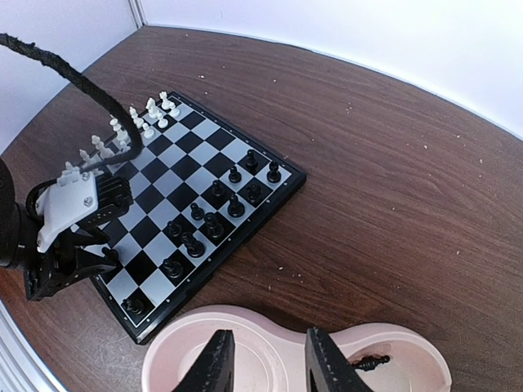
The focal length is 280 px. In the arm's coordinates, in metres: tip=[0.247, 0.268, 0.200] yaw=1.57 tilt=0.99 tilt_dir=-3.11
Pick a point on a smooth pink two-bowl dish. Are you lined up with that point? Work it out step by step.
Smooth pink two-bowl dish: at (270, 358)
Spot straight below the gripper: (278, 348)
Offset right in the image ~ -0.008 m
Offset up in the image ~ -0.009 m
Image right, in the arm's axes = (cos(yaw), sin(yaw)) = (cos(1.57), sin(1.57)) = (0.001, 1.000)
Image up, in the arm's axes = (-sin(yaw), cos(yaw)) = (-1.000, 0.001)
Move = offset right * image right + offset up * image up = -0.008 * (0.001, 1.000) + (-0.009) * (-1.000, 0.001) = (0.009, -0.008) m
Goal = tip + move = (0.247, 0.268) + (0.009, -0.008) = (0.256, 0.260) m
Length of the move = sqrt(0.009**2 + (-0.008)**2) = 0.012 m
Lined up (within 0.02 m)? 0.012 < 0.02, so yes
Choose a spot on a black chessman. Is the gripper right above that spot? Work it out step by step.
Black chessman: at (194, 247)
Spot straight below the gripper: (278, 348)
Offset right in the image ~ -0.085 m
Offset up in the image ~ 0.103 m
Image right, in the arm's axes = (cos(yaw), sin(yaw)) = (cos(1.57), sin(1.57)) = (0.001, 1.000)
Image up, in the arm's axes = (-sin(yaw), cos(yaw)) = (-1.000, 0.001)
Move = offset right * image right + offset up * image up = -0.085 * (0.001, 1.000) + 0.103 * (-1.000, 0.001) = (-0.103, -0.085) m
Goal = tip + move = (0.247, 0.268) + (-0.103, -0.085) = (0.144, 0.183) m
Length of the move = sqrt((-0.103)**2 + (-0.085)**2) = 0.134 m
Lined up (within 0.02 m)? 0.134 >= 0.02, so no
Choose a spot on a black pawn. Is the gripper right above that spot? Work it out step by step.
Black pawn: at (273, 175)
Spot straight below the gripper: (278, 348)
Offset right in the image ~ -0.001 m
Offset up in the image ~ 0.196 m
Image right, in the arm's axes = (cos(yaw), sin(yaw)) = (cos(1.57), sin(1.57)) = (0.001, 1.000)
Image up, in the arm's axes = (-sin(yaw), cos(yaw)) = (-1.000, 0.001)
Move = offset right * image right + offset up * image up = -0.001 * (0.001, 1.000) + 0.196 * (-1.000, 0.001) = (-0.196, -0.001) m
Goal = tip + move = (0.247, 0.268) + (-0.196, -0.001) = (0.051, 0.267) m
Length of the move = sqrt((-0.196)**2 + (-0.001)**2) = 0.196 m
Lined up (within 0.02 m)? 0.196 >= 0.02, so no
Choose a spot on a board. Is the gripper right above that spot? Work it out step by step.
Board: at (189, 154)
Spot straight below the gripper: (278, 348)
Offset right in the image ~ -0.112 m
Offset up in the image ~ 0.238 m
Image right, in the arm's axes = (cos(yaw), sin(yaw)) = (cos(1.57), sin(1.57)) = (0.001, 1.000)
Image up, in the arm's axes = (-sin(yaw), cos(yaw)) = (-1.000, 0.001)
Move = offset right * image right + offset up * image up = -0.112 * (0.001, 1.000) + 0.238 * (-1.000, 0.001) = (-0.238, -0.112) m
Goal = tip + move = (0.247, 0.268) + (-0.238, -0.112) = (0.009, 0.156) m
Length of the move = sqrt((-0.238)**2 + (-0.112)**2) = 0.263 m
Lined up (within 0.02 m)? 0.263 >= 0.02, so no
